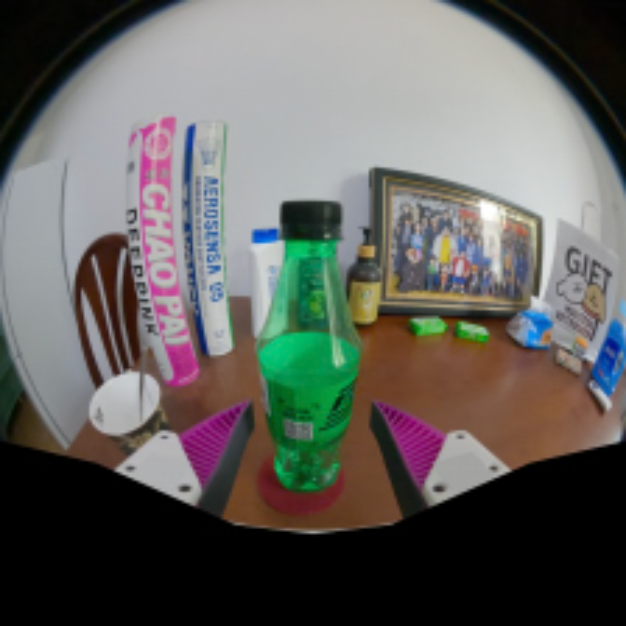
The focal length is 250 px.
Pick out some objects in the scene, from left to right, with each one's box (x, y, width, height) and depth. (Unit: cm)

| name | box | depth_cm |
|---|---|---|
| paper cup | [89, 372, 81, 81] | 20.3 |
| pink shuttlecock tube | [126, 117, 72, 269] | 22.2 |
| white bottle | [249, 229, 36, 109] | 41.0 |
| green plastic bottle | [257, 201, 104, 291] | 12.4 |
| red round coaster | [257, 458, 87, 59] | 18.2 |
| brown pump bottle | [347, 226, 36, 98] | 47.5 |
| framed group photo | [369, 168, 173, 148] | 53.5 |
| small green packet | [408, 316, 39, 19] | 49.5 |
| small green packet | [456, 321, 33, 20] | 47.2 |

